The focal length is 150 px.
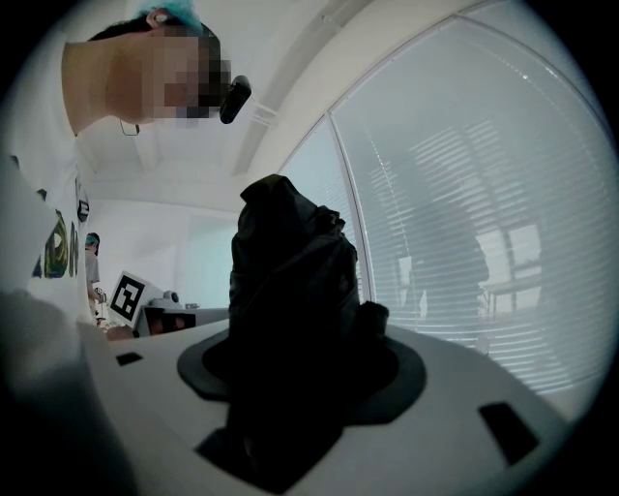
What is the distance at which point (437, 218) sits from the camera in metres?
0.384

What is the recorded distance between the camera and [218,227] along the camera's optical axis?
2198 mm

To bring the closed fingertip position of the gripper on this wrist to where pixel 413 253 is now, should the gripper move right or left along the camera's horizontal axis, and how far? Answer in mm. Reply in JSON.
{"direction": "right", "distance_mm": 370}

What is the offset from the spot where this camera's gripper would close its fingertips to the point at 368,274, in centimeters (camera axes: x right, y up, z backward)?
(25.7, -6.3, -47.5)

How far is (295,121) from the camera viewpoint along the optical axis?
124.4 cm

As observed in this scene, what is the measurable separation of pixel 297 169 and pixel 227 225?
1.750m

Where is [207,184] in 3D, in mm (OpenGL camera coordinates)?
(-1967, 1203, -2360)

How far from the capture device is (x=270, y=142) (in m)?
1.793

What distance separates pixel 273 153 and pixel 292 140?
0.494m

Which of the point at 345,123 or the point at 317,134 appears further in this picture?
the point at 317,134

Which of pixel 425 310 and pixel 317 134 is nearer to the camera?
pixel 425 310

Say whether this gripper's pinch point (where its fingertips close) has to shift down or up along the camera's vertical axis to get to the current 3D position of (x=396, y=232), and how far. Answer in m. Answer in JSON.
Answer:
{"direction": "up", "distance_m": 0.109}

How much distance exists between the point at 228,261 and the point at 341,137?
2.195 metres

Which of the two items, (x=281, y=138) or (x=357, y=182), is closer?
(x=357, y=182)

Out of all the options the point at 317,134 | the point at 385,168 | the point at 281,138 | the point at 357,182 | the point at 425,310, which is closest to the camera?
the point at 425,310

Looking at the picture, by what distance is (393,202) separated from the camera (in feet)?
1.692

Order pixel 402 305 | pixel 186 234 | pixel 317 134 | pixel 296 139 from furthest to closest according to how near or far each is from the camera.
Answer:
1. pixel 186 234
2. pixel 296 139
3. pixel 317 134
4. pixel 402 305

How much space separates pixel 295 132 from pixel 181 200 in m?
2.323

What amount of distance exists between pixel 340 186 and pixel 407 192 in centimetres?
36.1

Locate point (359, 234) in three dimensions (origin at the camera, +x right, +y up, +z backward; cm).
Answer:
(22.4, 5.4, -63.6)

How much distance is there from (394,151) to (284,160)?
1.148 m

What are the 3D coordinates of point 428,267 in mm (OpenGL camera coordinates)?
(394, -69, -400)

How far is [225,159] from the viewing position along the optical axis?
2.269m

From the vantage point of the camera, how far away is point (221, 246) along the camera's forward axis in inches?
84.15

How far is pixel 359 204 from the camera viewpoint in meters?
0.645

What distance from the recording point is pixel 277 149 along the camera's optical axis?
1546 mm

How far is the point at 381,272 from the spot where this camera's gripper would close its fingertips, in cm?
52.5
